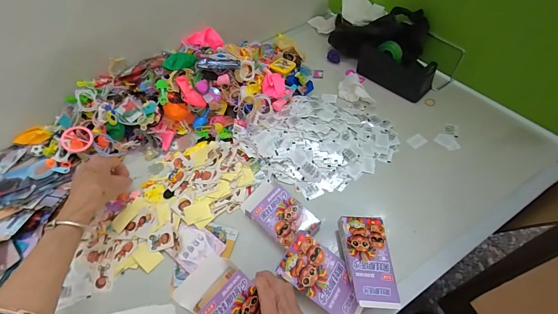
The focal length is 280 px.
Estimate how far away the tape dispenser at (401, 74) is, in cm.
57.2
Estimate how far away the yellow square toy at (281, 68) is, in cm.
61.8
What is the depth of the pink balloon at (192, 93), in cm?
53.5
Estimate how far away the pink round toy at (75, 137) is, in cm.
52.0
